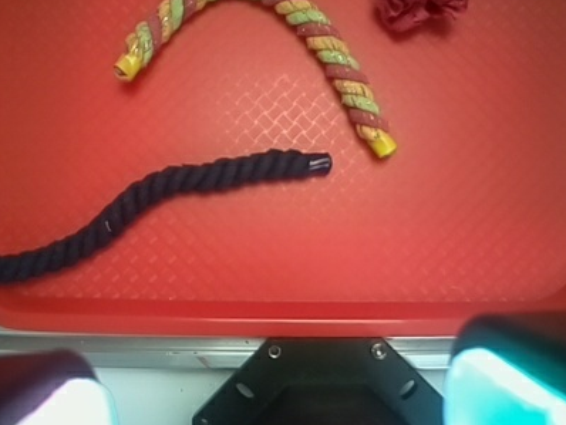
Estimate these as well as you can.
The spot at pixel (397,63) is at a depth of 293 mm.
The range from the camera to the spot at pixel (427,7) is 278 mm.
The red plastic tray at pixel (521,253) lies at roughly 286 mm from the camera.
From the viewpoint of this photo, the spot at pixel (406,323) is 269 mm away.
In the real scene, the spot at pixel (427,7) and the red plastic tray at pixel (521,253) are separated by 160 mm, point to point.
Looking through the camera, the spot at pixel (393,182) is about 288 mm away.
Relative to the camera, the spot at pixel (394,370) sits at a depth of 262 mm.
The estimated depth of the spot at pixel (23,284) from the camera is 276 mm.
